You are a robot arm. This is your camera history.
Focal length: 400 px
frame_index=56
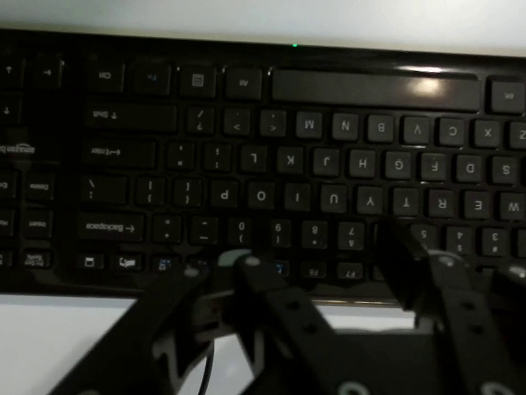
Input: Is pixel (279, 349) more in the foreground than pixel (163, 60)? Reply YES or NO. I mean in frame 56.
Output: YES.
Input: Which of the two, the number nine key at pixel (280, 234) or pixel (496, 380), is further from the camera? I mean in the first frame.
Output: The number nine key at pixel (280, 234).
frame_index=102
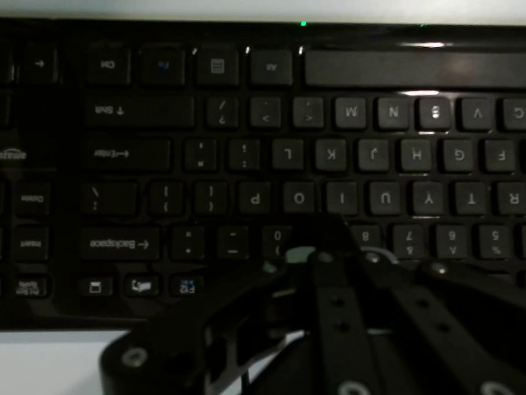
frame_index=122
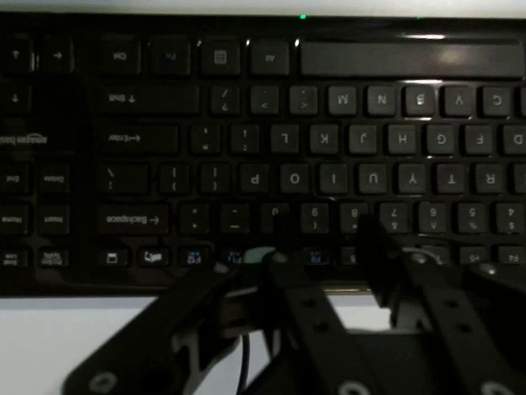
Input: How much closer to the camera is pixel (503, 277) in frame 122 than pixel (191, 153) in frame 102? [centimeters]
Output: 5.4 centimetres.
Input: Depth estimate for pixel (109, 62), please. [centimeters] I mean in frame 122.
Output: 18.8 centimetres.
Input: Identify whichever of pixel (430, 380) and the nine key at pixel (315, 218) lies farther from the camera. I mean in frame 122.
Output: The nine key at pixel (315, 218).
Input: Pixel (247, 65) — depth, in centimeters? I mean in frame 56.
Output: 21.1 centimetres.
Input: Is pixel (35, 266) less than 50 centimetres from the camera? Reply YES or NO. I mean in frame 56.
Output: YES.
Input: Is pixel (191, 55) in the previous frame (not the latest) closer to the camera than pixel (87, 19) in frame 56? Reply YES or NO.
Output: YES.
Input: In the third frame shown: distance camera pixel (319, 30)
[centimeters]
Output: 19.8 centimetres.
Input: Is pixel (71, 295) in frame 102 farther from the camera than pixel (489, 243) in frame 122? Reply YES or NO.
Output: NO.
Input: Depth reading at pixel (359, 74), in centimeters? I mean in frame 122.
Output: 19.6 centimetres.
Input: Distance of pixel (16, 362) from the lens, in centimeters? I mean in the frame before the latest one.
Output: 18.0 centimetres.
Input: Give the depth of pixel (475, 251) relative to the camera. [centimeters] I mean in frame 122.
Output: 19.5 centimetres.
